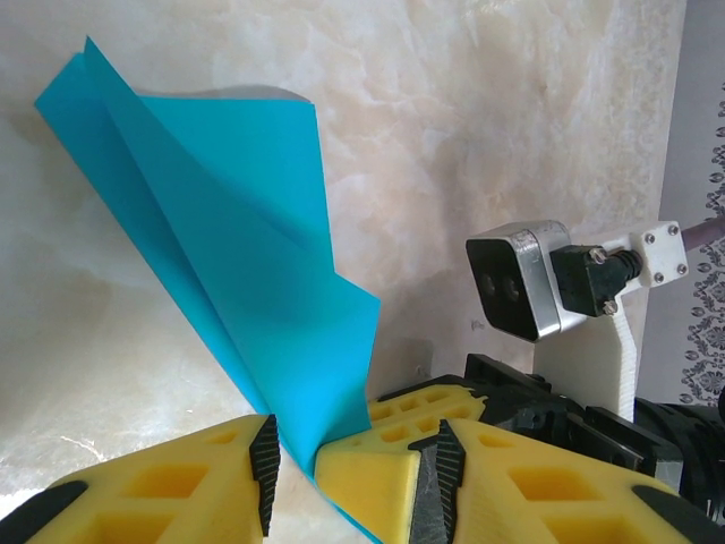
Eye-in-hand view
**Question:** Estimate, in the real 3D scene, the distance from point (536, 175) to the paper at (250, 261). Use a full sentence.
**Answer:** Between point (536, 175) and the paper at (250, 261), the distance is 219 mm.

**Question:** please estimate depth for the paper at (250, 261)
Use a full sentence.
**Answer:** The distance between the camera and the paper at (250, 261) comes out to 127 mm.

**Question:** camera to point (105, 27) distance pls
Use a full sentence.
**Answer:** From the look of it, point (105, 27) is 104 mm from the camera.

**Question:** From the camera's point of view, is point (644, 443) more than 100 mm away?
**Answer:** Yep.

